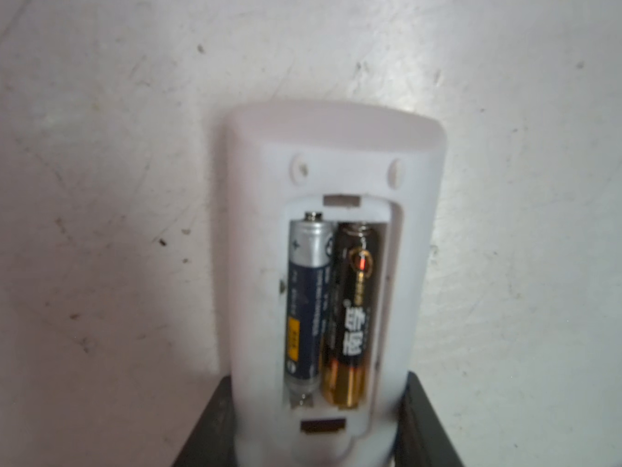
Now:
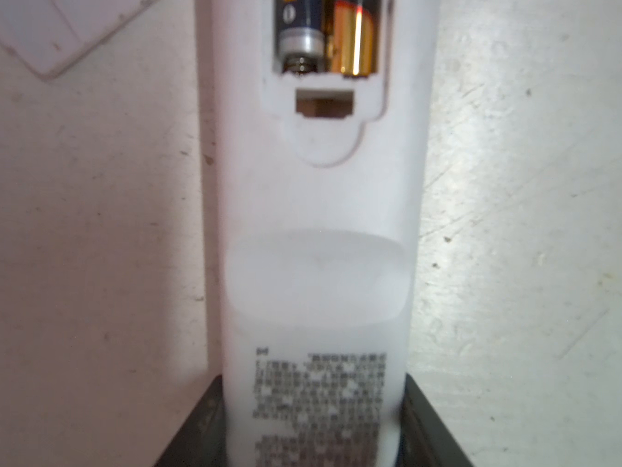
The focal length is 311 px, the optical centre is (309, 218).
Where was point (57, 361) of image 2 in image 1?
out of view
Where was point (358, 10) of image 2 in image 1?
moved
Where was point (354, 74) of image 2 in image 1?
moved
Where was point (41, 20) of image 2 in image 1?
out of view
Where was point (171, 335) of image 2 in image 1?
out of view
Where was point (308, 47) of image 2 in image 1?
moved
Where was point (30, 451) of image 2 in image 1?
out of view
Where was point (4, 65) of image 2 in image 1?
out of view
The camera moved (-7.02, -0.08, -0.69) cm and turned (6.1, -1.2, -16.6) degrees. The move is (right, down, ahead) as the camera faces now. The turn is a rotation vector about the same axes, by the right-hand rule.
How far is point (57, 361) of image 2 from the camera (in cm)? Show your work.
Match in image 1: out of view, so can't triangulate
Depth ≈ 9.5 cm
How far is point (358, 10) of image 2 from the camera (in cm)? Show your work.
Match in image 1: it moved, so can't triangulate
Depth ≈ 6.6 cm
